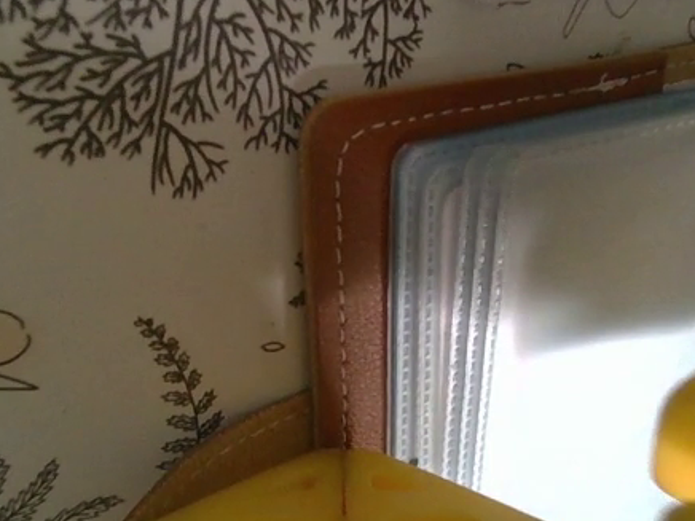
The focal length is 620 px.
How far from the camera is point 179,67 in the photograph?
6.2 centimetres

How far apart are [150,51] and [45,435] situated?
0.152ft

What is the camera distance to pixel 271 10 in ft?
0.212

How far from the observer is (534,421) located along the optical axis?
10.0 cm

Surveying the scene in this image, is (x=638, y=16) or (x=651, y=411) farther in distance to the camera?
(x=651, y=411)

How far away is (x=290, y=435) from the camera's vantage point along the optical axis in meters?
0.089

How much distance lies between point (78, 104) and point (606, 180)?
0.213 feet

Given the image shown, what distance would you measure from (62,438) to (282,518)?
0.028 metres

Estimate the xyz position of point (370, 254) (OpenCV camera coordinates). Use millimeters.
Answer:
(3, -1, 80)

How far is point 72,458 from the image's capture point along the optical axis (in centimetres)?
7.6

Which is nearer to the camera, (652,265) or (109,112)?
(109,112)

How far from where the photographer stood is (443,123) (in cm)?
7.8

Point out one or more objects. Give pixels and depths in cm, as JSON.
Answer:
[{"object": "grey-blue pockets", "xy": [453, 266], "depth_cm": 8.1}, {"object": "card holder", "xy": [349, 235], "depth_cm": 7.8}]

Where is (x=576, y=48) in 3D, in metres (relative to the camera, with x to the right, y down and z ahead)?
(0.032, -0.030, 0.086)

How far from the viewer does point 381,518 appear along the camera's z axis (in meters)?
0.071

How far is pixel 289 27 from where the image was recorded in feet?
0.217

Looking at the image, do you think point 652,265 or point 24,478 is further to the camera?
point 652,265

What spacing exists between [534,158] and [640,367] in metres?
0.049
